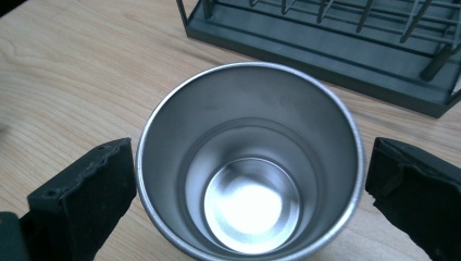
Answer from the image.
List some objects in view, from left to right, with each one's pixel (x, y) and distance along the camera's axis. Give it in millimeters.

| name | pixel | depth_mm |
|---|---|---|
| stainless steel cup | [253, 160] | 135 |
| black metal dish rack | [405, 53] | 174 |

